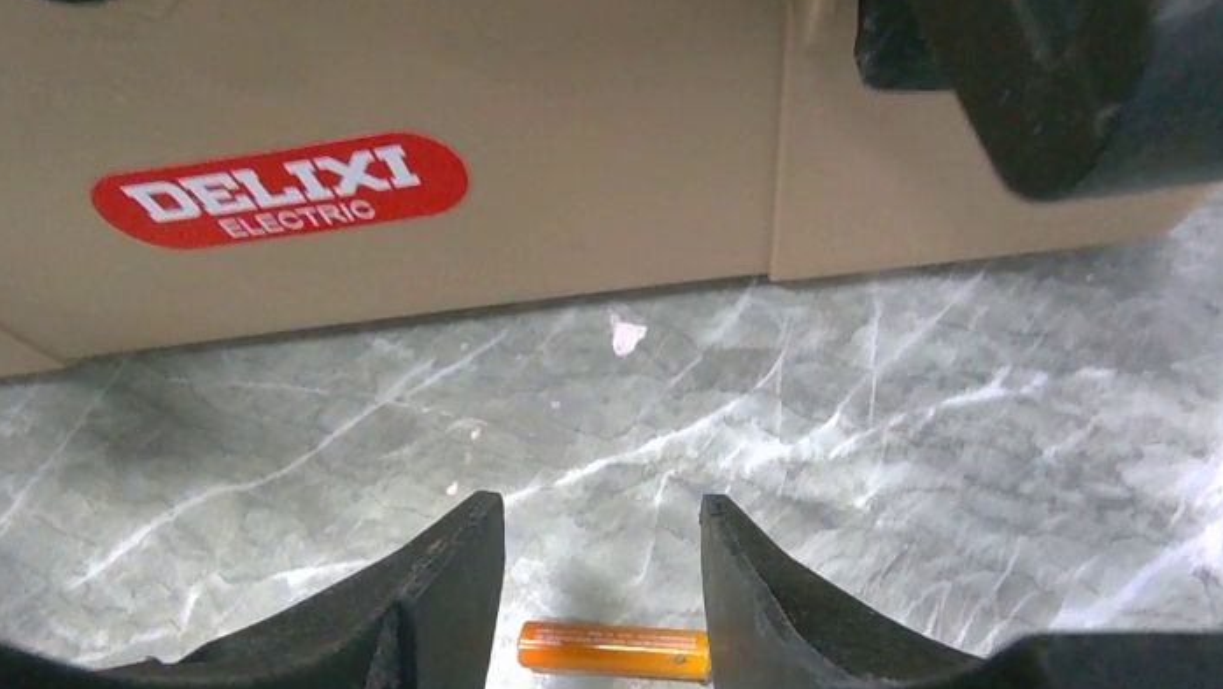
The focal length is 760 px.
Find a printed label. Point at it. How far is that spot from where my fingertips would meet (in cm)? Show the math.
Where the fingertips would meet: at (597, 507), depth ≈ 14.9 cm
Printed label: at (388, 177), depth ≈ 15.4 cm
Forward = object depth − fingertip depth = 15.4 − 14.9 = 0.5 cm
Right of the fingertips ≈ -4.3 cm
Down from the fingertips ≈ -6.6 cm
Straight-line distance = √(forward² + right² + down²) = √(0.5² + (-4.3)² + (-6.6)²) = 7.9 cm
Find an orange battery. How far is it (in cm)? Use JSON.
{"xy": [565, 647], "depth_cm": 17.2}
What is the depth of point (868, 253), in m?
0.189
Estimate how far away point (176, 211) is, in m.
0.158
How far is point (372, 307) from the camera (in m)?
0.201
